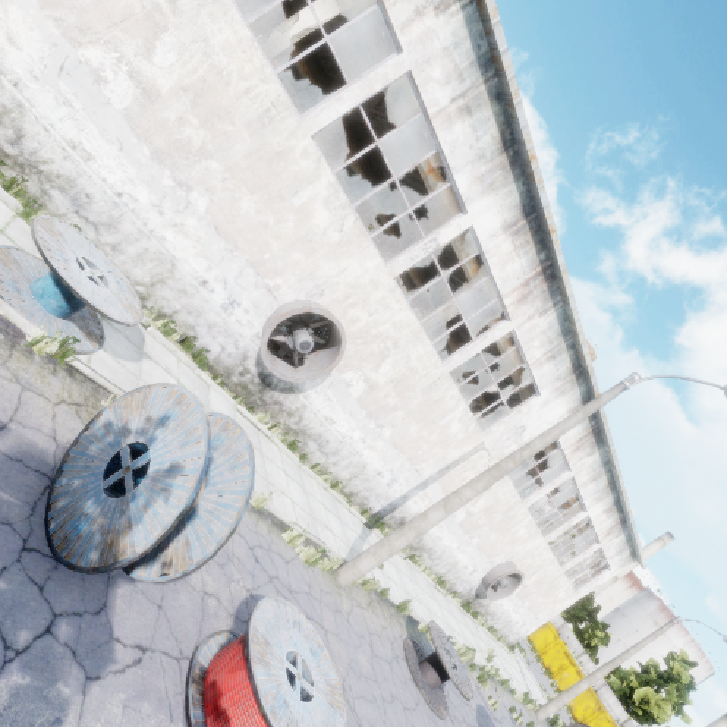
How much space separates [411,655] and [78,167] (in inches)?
546

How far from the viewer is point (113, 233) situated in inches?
404

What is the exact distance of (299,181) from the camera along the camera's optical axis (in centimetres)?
1073

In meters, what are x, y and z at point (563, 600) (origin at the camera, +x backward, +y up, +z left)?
(-27.96, -14.52, -12.35)

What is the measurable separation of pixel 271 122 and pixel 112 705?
985cm

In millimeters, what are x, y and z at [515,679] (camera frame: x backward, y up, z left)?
(-24447, -16779, -8137)

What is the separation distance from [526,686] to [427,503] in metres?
16.6

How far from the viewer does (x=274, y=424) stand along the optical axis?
44.3ft

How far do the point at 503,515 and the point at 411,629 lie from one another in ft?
27.0

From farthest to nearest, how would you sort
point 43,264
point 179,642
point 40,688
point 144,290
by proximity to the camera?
point 144,290
point 43,264
point 179,642
point 40,688

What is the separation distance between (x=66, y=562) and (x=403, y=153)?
70.3ft

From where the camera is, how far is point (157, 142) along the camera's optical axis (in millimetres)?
9607

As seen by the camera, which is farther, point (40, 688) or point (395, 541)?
point (395, 541)

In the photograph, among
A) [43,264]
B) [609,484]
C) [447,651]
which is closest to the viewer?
[43,264]

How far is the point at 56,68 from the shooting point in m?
8.62

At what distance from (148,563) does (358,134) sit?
27.1 m

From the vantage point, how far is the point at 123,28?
28.1 feet

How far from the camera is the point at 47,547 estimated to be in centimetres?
527

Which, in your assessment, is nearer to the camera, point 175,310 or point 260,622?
point 260,622

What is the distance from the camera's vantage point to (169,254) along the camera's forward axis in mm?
10783

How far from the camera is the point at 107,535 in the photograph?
4.99m

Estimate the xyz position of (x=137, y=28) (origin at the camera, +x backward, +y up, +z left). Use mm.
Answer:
(-8612, 5928, 3961)

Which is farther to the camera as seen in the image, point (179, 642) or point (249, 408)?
point (249, 408)
